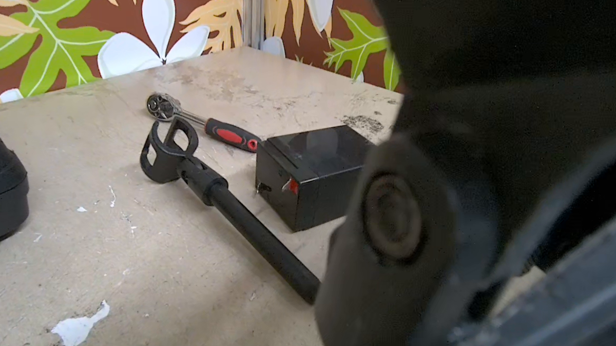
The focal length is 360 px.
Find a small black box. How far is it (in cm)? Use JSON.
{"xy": [309, 164], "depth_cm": 28.1}
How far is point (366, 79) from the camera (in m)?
0.69
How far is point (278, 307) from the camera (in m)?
0.23
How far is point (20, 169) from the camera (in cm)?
23.6
